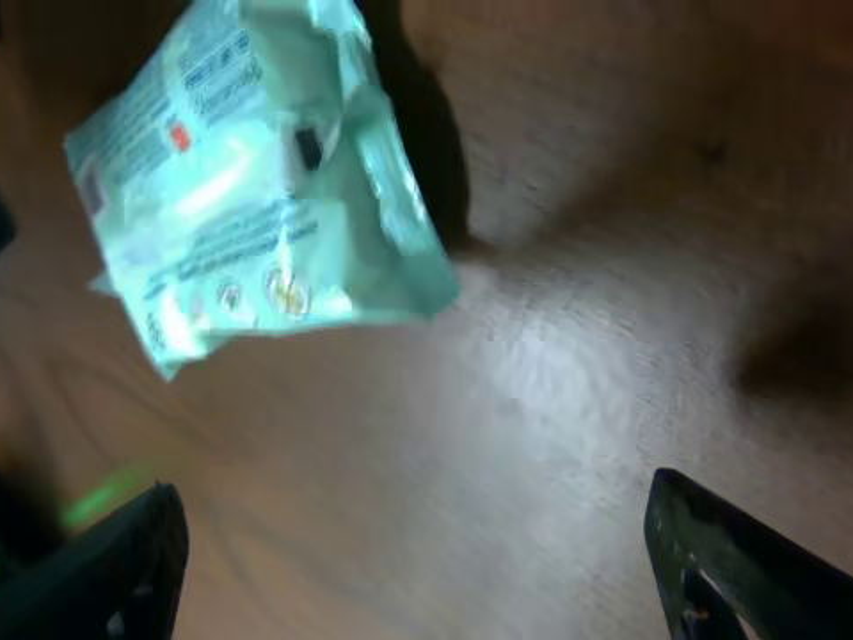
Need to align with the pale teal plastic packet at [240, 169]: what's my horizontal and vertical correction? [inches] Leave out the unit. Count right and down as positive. (-1.3, -1.9)
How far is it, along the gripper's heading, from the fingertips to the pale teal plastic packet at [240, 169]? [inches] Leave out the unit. 1.9
